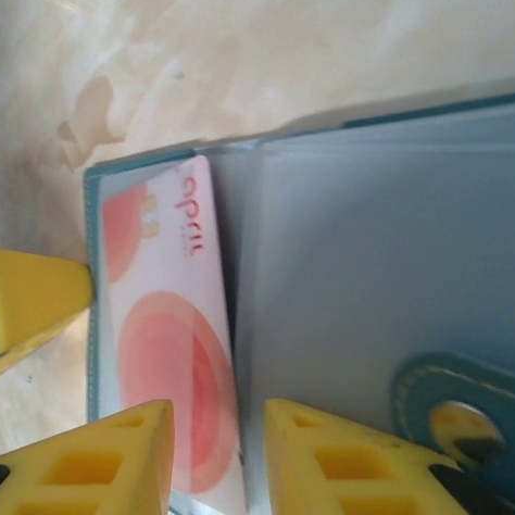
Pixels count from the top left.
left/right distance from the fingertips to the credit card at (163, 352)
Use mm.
left by 15 mm

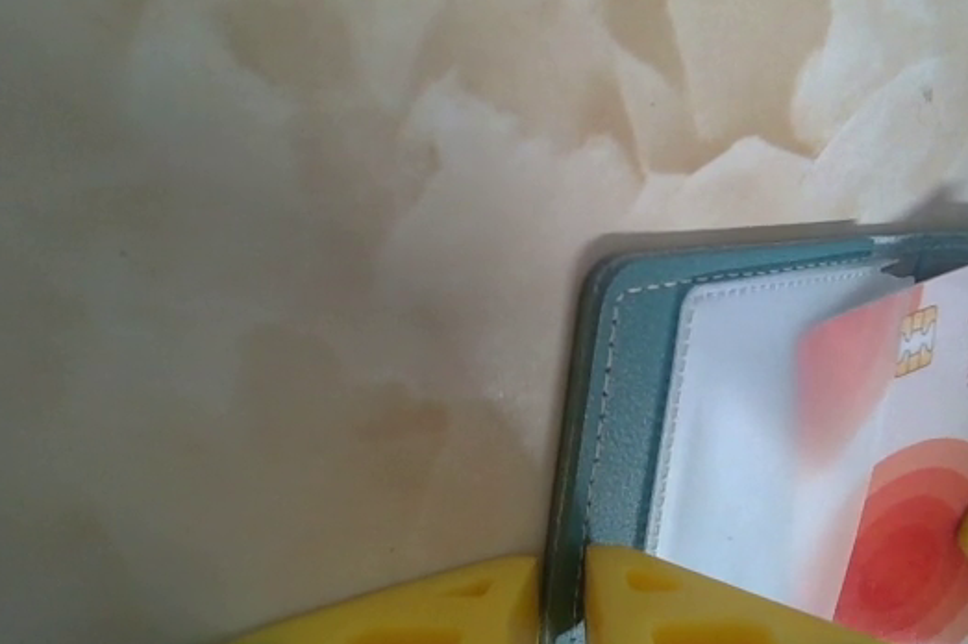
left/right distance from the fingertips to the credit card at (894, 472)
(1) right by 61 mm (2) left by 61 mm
(1) right by 61 mm

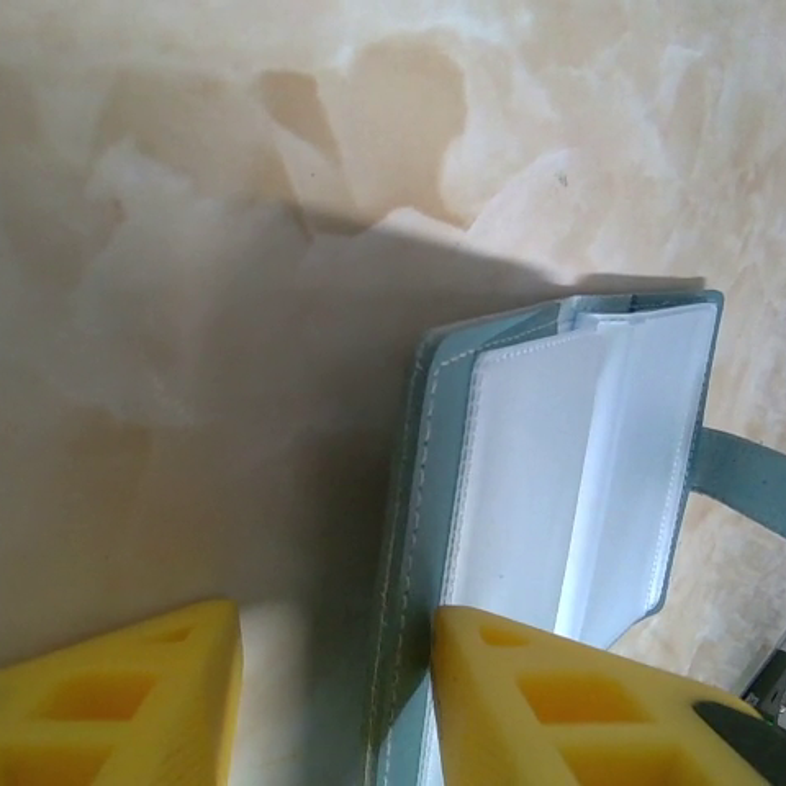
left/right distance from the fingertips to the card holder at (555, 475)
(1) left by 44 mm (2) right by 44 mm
(2) right by 44 mm

